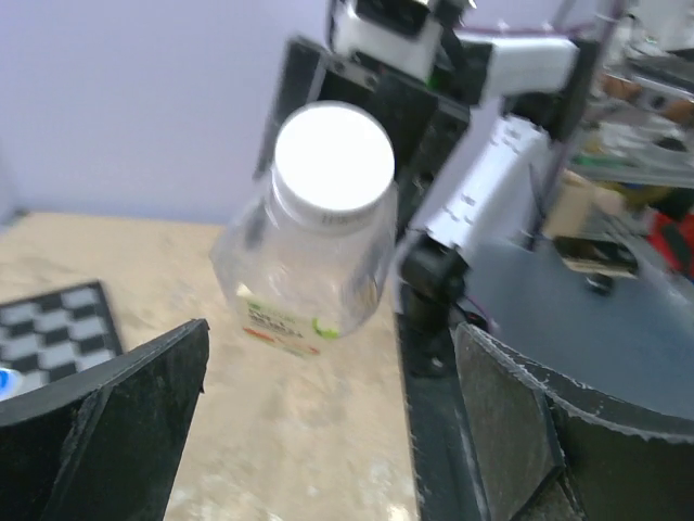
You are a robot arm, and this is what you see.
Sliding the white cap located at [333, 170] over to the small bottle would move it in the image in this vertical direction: down.
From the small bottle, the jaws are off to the right as seen in the photo.
